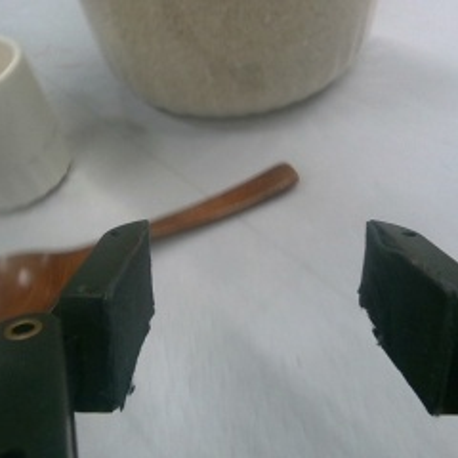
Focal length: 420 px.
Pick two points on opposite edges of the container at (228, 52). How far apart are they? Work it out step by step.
Actual span: about 14.0 cm
Opposite edges: (105, 58), (355, 58)
Apparent span = 355 - 105 = 250 px
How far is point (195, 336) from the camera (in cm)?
16.6
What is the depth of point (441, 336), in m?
0.071
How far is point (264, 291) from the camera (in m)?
0.175
